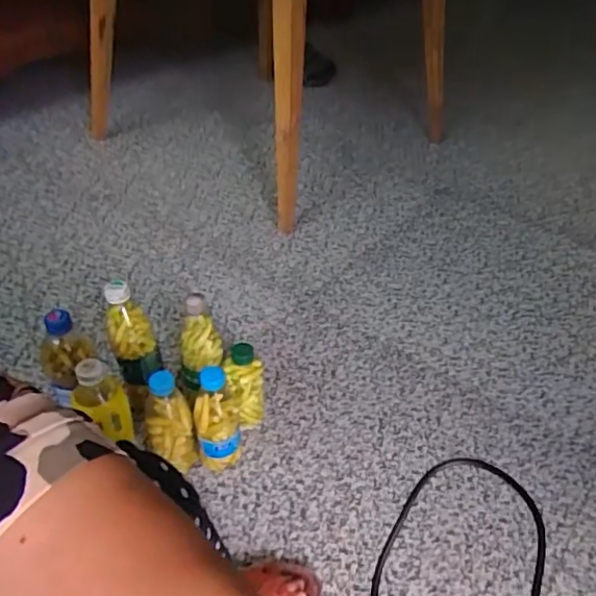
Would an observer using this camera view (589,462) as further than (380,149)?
No

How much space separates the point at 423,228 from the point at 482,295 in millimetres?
250

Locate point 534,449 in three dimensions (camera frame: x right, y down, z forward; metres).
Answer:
(0.375, 0.240, 0.900)

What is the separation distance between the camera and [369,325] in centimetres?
110.7

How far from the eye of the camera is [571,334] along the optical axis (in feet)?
3.61

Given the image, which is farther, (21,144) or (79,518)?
(21,144)

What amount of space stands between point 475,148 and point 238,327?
93.2 centimetres

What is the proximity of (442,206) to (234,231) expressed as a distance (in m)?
0.51

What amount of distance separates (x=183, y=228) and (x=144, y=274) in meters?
0.18

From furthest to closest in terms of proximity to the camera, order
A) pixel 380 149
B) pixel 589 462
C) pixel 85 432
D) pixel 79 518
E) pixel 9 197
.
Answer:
1. pixel 380 149
2. pixel 9 197
3. pixel 589 462
4. pixel 85 432
5. pixel 79 518

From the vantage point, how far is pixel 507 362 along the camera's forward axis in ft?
3.44

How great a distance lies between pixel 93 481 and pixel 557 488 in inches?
30.69

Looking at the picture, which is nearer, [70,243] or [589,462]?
[589,462]

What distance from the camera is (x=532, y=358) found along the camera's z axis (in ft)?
3.46

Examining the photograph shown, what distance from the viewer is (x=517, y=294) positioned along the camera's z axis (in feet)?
3.89

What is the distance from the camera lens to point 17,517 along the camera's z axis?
10.48 inches

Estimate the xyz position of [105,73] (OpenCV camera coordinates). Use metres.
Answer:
(-0.498, -0.587, 1.631)

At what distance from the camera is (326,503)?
0.82 metres

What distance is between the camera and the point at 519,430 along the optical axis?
92.6 centimetres

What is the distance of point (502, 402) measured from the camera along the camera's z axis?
0.97m

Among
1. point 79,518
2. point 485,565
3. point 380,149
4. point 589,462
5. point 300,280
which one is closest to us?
point 79,518

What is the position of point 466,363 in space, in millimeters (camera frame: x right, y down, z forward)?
(306, 119, 1045)

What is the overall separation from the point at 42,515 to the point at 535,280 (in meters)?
1.15
